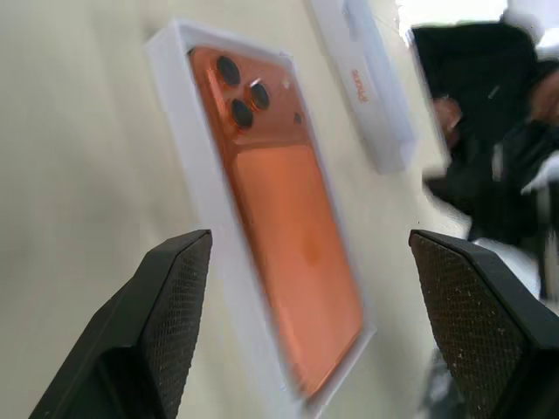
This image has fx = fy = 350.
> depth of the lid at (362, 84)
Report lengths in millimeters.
301 mm.
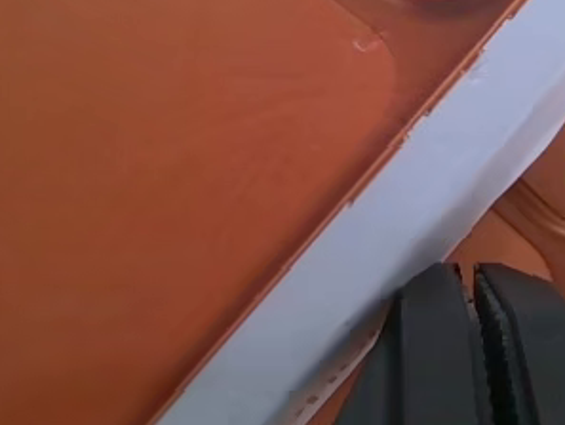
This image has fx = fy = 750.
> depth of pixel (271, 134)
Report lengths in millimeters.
89 mm.
